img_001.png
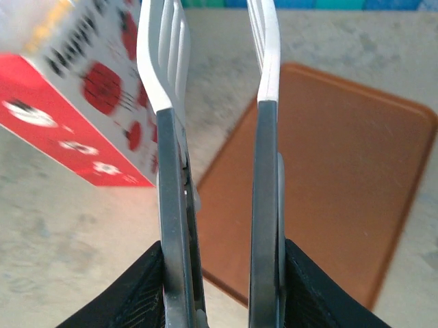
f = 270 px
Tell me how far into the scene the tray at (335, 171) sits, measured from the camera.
The distance from the camera to the tray at (335, 171) is 388 mm.
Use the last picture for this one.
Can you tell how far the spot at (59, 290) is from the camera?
Seen from the camera, the spot at (59, 290) lies at a depth of 381 mm.
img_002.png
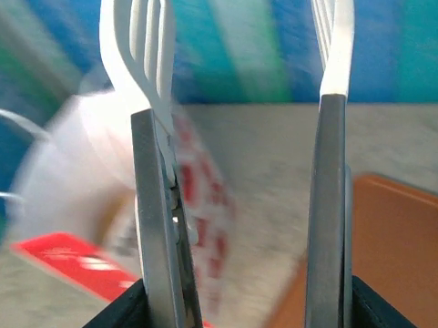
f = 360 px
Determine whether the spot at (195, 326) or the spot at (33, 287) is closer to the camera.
Depth-wise, of the spot at (195, 326) and the spot at (33, 287), the nearer is the spot at (195, 326).
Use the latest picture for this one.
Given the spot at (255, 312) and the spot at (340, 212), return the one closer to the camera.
Between the spot at (340, 212) and the spot at (255, 312), the nearer to the camera turns out to be the spot at (340, 212).
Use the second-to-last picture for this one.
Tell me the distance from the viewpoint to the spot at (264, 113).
From the lens, the spot at (264, 113) is about 93 mm away.
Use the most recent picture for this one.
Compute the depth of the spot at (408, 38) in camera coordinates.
The z-distance from the camera to the spot at (408, 38) is 521 mm.
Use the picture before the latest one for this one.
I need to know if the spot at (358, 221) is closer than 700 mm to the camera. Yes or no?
yes
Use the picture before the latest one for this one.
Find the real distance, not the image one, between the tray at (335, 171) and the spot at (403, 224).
The direct distance between the tray at (335, 171) and the spot at (403, 224) works out to 108 mm.
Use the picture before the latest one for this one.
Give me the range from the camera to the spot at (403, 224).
The scene depth at the spot at (403, 224) is 347 mm.
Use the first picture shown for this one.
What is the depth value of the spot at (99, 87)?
The estimated depth of the spot at (99, 87) from the camera is 262 mm.
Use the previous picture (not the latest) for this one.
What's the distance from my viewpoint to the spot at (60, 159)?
Along the camera's viewing axis, the spot at (60, 159) is 356 mm out.
